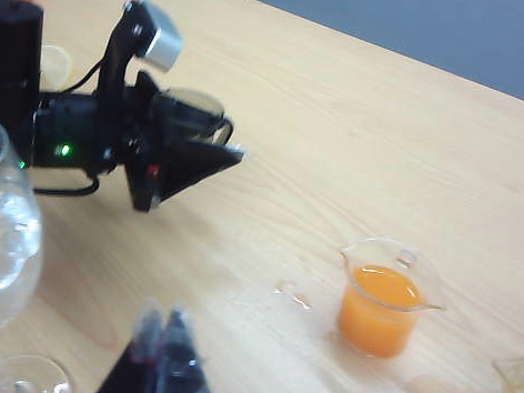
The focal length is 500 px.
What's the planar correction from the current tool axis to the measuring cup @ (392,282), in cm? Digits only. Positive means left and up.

[-12.9, -19.3]

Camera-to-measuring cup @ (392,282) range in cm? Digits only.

34.9

